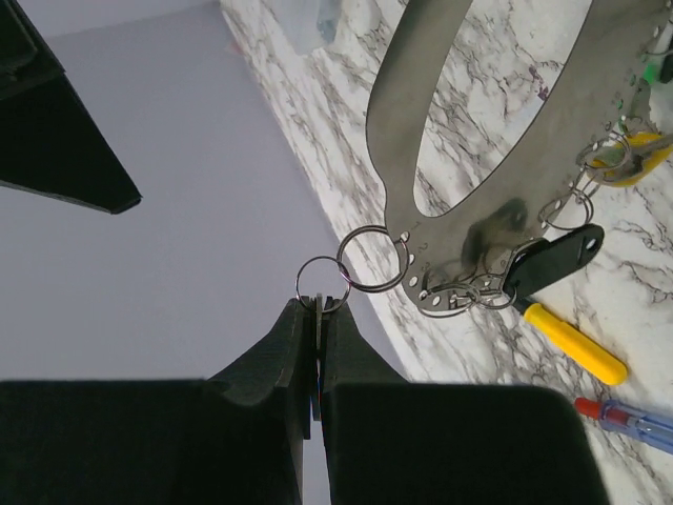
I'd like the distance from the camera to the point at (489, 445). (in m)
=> Roughly 0.031 metres.
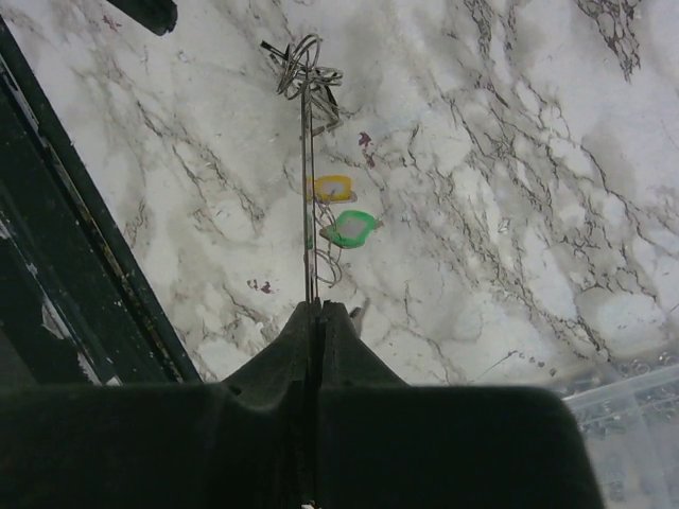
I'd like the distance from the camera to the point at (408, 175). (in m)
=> Roughly 0.292 metres.
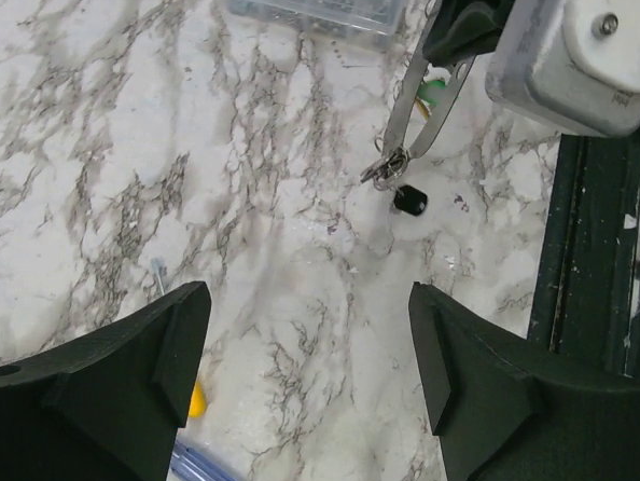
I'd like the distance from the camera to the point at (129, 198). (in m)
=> Roughly 0.429 metres.
